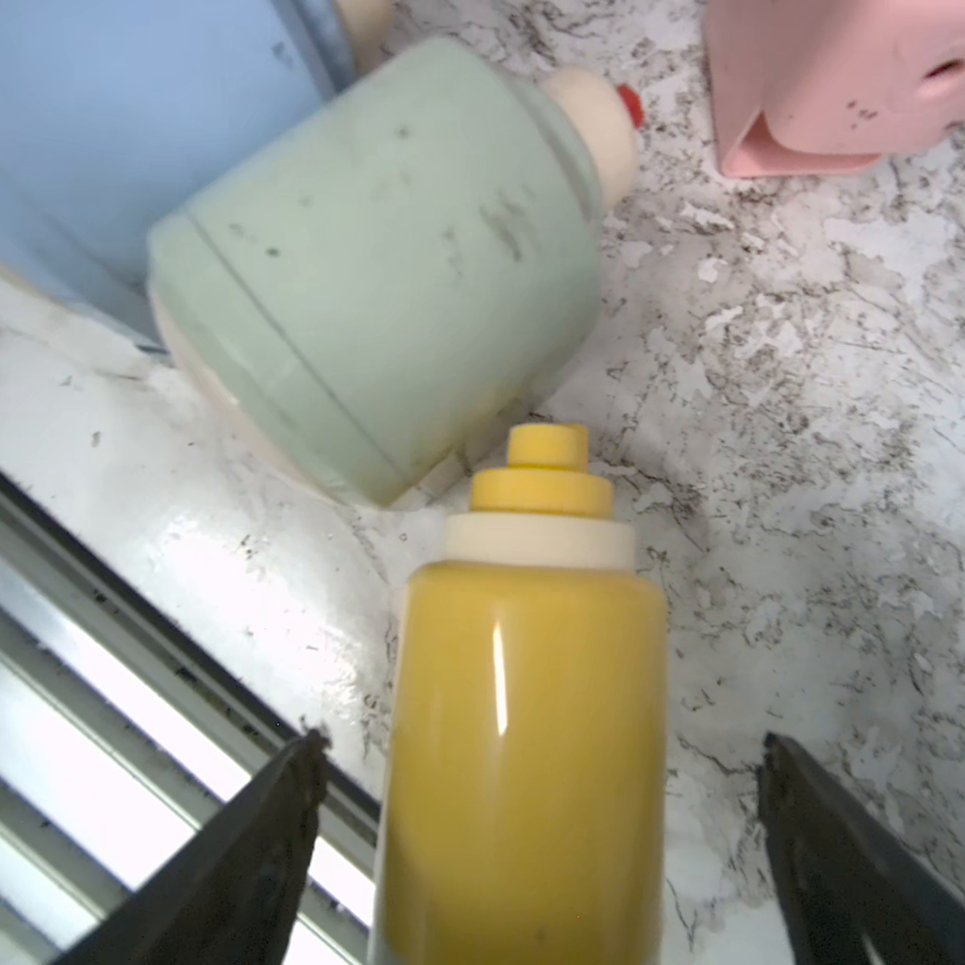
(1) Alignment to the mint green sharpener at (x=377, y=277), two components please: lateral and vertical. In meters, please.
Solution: 0.02 m left / 0.08 m up
